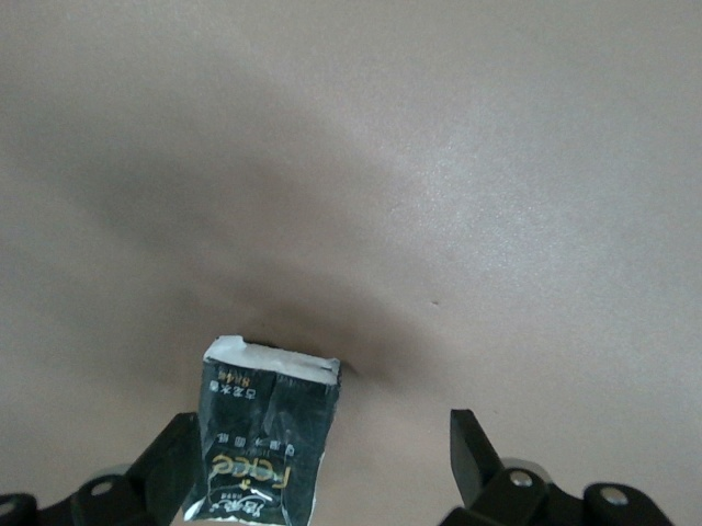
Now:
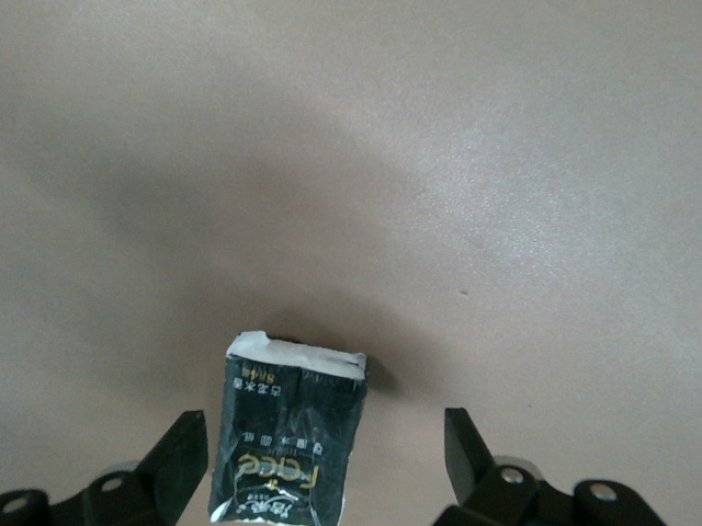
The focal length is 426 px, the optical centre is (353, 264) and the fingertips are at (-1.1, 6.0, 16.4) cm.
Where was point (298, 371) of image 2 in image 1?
[273, 375]
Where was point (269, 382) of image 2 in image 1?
[244, 386]
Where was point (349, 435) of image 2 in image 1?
[320, 438]
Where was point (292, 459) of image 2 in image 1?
[265, 460]
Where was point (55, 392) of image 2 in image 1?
[34, 391]
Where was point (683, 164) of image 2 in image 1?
[641, 188]
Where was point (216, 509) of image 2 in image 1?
[190, 507]
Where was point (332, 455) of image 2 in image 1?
[304, 456]
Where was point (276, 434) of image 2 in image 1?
[250, 436]
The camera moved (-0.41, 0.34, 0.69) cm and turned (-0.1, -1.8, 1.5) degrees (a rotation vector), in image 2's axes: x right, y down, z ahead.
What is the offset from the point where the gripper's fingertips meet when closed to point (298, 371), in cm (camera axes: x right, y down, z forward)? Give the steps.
In image 1: (273, 375)
Lens distortion: small
With the camera's turn undone = (273, 375) rotated by (0.1, 1.8, -1.5) degrees = (290, 375)
Shift in x = 290 - 298 = -8 px, too small to triangulate
Depth: about 15.3 cm
Right of the camera = (x - centre x) * depth / focal length = (298 - 353) * 15.3 / 426 = -2.0 cm
Down from the camera = (y - centre y) * depth / focal length = (371 - 264) * 15.3 / 426 = 3.8 cm
From the fingertips = (right, down, depth) - fingertips = (-2.0, 3.8, 15.3) - (-1.1, 6.0, 16.4) = (-0.9, -2.2, -1.1) cm
Would closing now pinch that exact spot? no
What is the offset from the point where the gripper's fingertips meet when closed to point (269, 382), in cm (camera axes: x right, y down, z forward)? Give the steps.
In image 1: (244, 386)
Lens distortion: small
With the camera's turn undone = (244, 386) rotated by (0.1, 1.8, -1.5) degrees = (261, 387)
Shift in x = 261 - 269 = -8 px, too small to triangulate
Depth: about 15.3 cm
Right of the camera = (x - centre x) * depth / focal length = (269 - 353) * 15.3 / 426 = -3.0 cm
Down from the camera = (y - centre y) * depth / focal length = (382 - 264) * 15.3 / 426 = 4.2 cm
From the fingertips = (right, down, depth) - fingertips = (-3.0, 4.2, 15.3) - (-1.1, 6.0, 16.4) = (-1.9, -1.8, -1.1) cm
Would closing now pinch that exact spot? no
